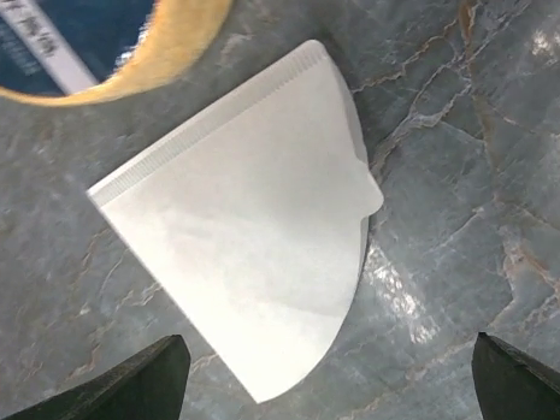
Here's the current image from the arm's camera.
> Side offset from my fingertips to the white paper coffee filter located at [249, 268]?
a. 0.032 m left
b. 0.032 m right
a
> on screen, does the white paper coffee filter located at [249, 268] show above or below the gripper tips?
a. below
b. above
b
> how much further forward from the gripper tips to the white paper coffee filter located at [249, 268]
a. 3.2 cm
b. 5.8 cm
b
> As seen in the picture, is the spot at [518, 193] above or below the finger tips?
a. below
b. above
b
